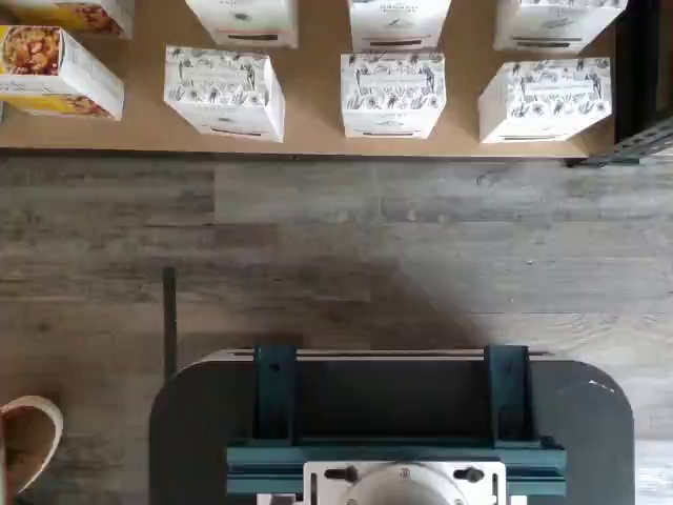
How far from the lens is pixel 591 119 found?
767mm

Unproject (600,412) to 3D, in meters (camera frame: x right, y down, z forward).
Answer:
(0.259, 0.151, 0.647)

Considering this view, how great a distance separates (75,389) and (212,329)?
23.8cm

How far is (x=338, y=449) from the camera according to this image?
1.947 ft

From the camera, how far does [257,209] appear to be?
3.319 ft

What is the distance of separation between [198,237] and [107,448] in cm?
36.4

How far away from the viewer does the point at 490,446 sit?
23.34 inches

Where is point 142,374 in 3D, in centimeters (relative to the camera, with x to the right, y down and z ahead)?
(-32.3, 17.5, 101.3)

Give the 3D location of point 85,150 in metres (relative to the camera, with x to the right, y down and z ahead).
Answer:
(-0.396, -0.172, 0.974)

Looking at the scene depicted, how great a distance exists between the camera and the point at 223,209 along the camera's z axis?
1.01 m

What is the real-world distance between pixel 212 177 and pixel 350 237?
24.0cm

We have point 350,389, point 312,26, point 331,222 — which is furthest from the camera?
point 331,222

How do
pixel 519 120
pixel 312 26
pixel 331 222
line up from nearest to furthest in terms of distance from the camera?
1. pixel 519 120
2. pixel 312 26
3. pixel 331 222

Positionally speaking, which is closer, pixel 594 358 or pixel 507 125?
pixel 507 125

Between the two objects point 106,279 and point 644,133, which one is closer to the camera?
point 644,133

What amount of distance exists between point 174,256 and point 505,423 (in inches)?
24.09

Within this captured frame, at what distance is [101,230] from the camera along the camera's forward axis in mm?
1017

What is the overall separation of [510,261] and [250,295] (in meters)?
0.41

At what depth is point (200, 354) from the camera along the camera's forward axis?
3.317ft

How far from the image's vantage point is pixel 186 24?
947 mm

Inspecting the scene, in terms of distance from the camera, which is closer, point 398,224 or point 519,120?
point 519,120

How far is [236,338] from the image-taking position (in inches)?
39.76

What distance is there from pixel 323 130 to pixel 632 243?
20.08 inches
